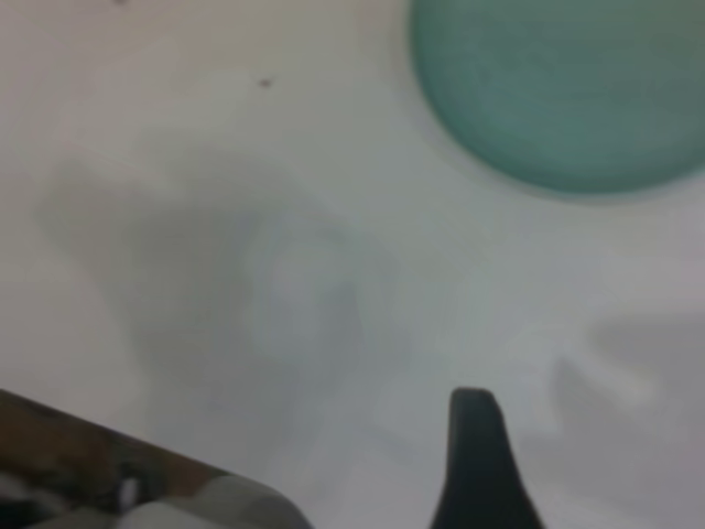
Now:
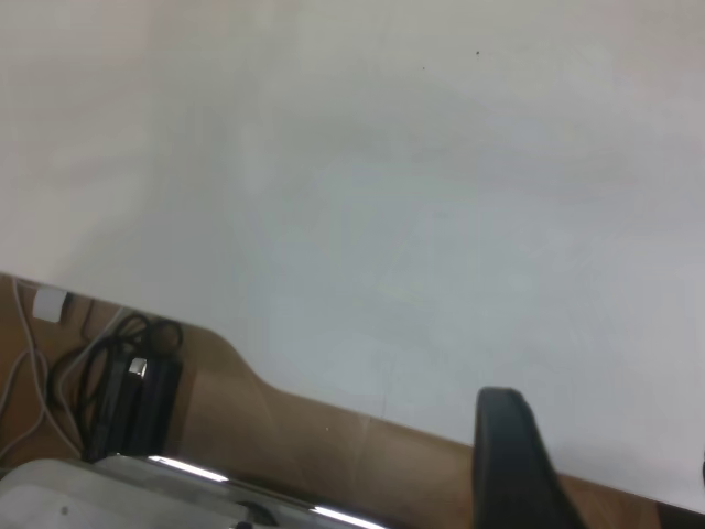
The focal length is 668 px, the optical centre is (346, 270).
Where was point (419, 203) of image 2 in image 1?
[490, 344]
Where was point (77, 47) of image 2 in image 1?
[114, 163]
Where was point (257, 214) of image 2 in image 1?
[308, 354]
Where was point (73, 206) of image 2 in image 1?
[122, 343]
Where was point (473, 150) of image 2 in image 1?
[553, 279]
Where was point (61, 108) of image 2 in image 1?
[103, 233]
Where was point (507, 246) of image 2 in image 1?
[598, 401]
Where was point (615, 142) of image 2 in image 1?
out of view
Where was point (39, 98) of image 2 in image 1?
[81, 222]
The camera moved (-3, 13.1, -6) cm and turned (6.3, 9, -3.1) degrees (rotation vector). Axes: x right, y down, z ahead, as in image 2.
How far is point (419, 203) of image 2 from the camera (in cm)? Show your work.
In image 1: (490, 344)
Lens distortion: small
Corrected for the turn = (490, 344) rotated by (-6.3, -9, 3.1) degrees = (378, 422)
Shift in y = 422 - 203 = 219 px
Pixels from centre = 422 - 270 = 152 px
Depth = (focal length * move down - pixels from centre * move ahead) / shift = (668 * 13.1 - 152 * (-6)) / 219 = (8750.8 - (-912)) / 219 = 9662.8 / 219 = 44.1 cm
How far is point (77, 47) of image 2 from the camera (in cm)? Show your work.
In image 1: (114, 163)
Lens distortion: small
Corrected for the turn = (114, 163) rotated by (-6.3, -9, 3.1) degrees = (-3, 217)
Shift in y = 217 - 47 = 170 px
Pixels from centre = 217 - 270 = -53 px
Depth = (focal length * move down - pixels from centre * move ahead) / shift = (668 * 13.1 - (-53) * (-6)) / 170 = (8750.8 - 318) / 170 = 8432.8 / 170 = 49.6 cm
